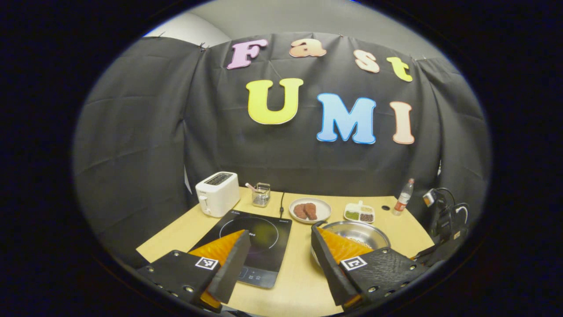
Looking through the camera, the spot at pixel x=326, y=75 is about 67 cm away.
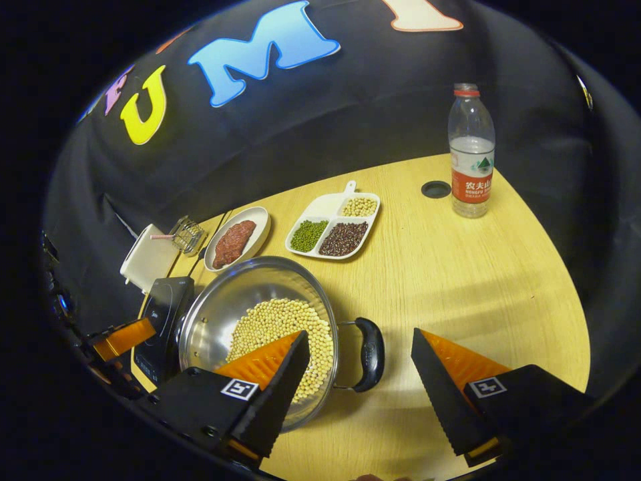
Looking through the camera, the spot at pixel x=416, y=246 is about 28 cm away.
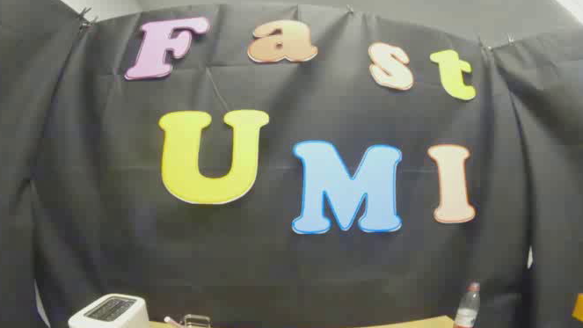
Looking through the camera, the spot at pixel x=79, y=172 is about 80 cm away.
